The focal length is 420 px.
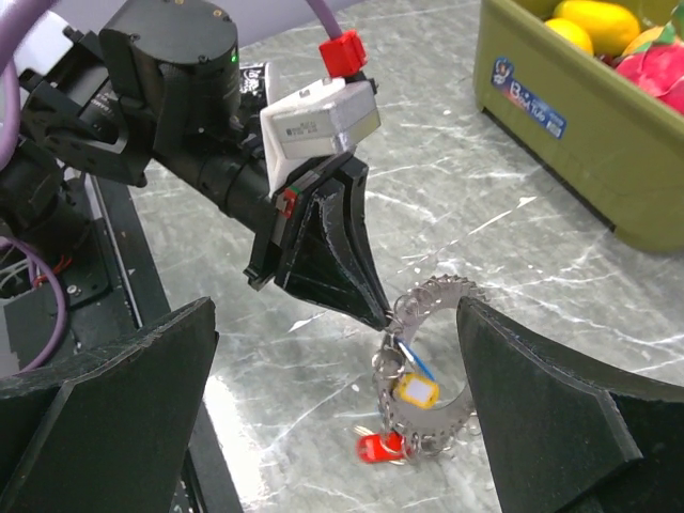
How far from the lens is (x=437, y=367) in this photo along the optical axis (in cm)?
40.3

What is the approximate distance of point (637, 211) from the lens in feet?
1.356

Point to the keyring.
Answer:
(440,291)

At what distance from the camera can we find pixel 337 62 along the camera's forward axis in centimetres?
21.3

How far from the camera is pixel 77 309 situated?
0.463m

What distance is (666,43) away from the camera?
379 mm

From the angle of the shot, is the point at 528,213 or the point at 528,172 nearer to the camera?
the point at 528,213

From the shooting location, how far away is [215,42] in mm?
220

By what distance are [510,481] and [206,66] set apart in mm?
222

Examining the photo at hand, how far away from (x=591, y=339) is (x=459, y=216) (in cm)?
18.8

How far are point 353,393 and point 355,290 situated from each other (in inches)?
5.84

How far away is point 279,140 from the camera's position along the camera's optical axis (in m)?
0.212

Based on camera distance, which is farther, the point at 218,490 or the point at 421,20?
the point at 421,20

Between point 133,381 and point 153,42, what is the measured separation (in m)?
0.187

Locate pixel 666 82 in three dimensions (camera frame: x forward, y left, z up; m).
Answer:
(0.358, -0.273, 0.148)

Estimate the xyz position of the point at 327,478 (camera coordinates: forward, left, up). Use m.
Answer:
(0.361, 0.019, -0.193)

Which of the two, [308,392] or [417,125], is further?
[417,125]

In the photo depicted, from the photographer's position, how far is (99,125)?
26.5 centimetres
